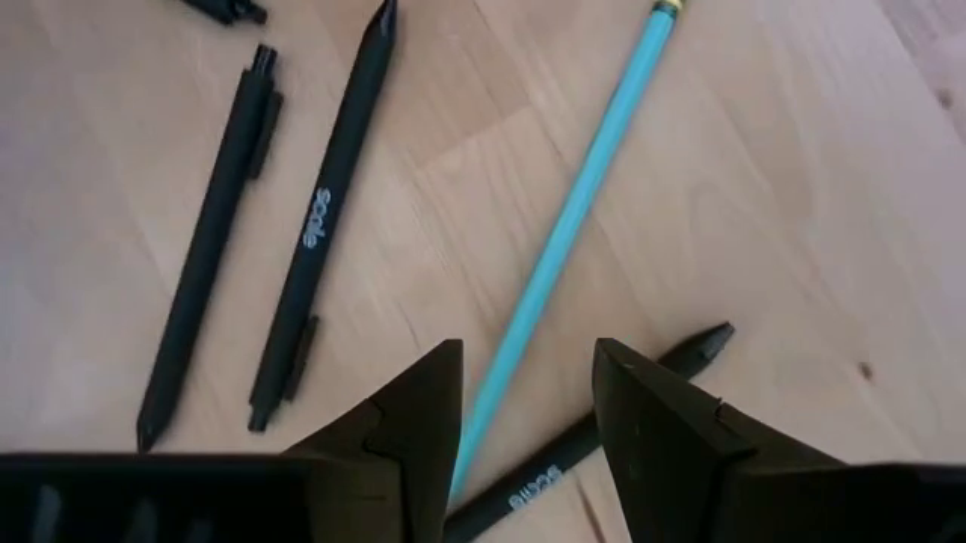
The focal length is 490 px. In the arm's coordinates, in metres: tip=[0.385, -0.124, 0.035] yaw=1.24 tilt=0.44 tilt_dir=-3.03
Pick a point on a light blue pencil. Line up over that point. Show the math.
Light blue pencil: at (631, 85)
Going straight down, the gripper lands at: (546, 345)
Offset right in the image: about 0.026 m
Offset up in the image: about 0.075 m
Image right, in the arm's axes = (cos(yaw), sin(yaw)) = (cos(1.24), sin(1.24)) = (0.325, 0.946)
Image up, in the arm's axes = (-sin(yaw), cos(yaw)) = (-0.946, 0.325)
Move = offset right * image right + offset up * image up = 0.026 * (0.325, 0.946) + 0.075 * (-0.946, 0.325) = (-0.062, 0.049) m
Target = tip + move = (0.385, -0.124) + (-0.062, 0.049) = (0.323, -0.075) m
Length of the move = sqrt((-0.062)^2 + 0.049^2) = 0.079 m
Lined up already (within 0.02 m)? 0.079 >= 0.02, so no
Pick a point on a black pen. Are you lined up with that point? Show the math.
Black pen: at (293, 325)
Going straight down, the gripper lands at: (546, 345)
Offset right in the image: about -0.079 m
Offset up in the image: about 0.006 m
Image right, in the arm's axes = (cos(yaw), sin(yaw)) = (cos(1.24), sin(1.24)) = (0.325, 0.946)
Image up, in the arm's axes = (-sin(yaw), cos(yaw)) = (-0.946, 0.325)
Move = offset right * image right + offset up * image up = -0.079 * (0.325, 0.946) + 0.006 * (-0.946, 0.325) = (-0.031, -0.073) m
Target = tip + move = (0.385, -0.124) + (-0.031, -0.073) = (0.354, -0.197) m
Length of the move = sqrt((-0.031)^2 + (-0.073)^2) = 0.079 m
Lined up (within 0.02 m)? 0.079 >= 0.02, so no
